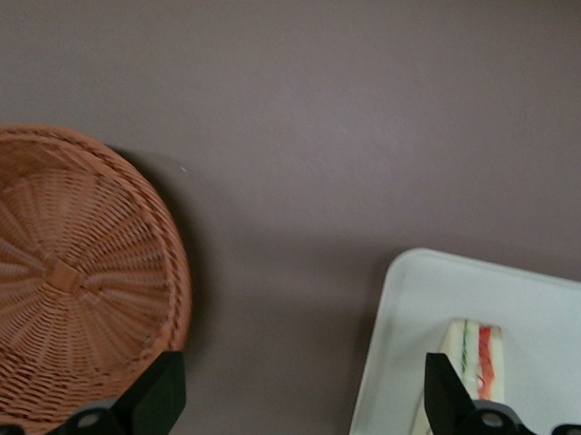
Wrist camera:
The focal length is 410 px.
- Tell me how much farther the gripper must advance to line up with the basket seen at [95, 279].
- 24.5 centimetres
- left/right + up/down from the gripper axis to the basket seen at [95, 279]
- 23.2 centimetres to the left / 4.2 centimetres down
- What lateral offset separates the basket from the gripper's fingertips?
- 23.2 centimetres to the left
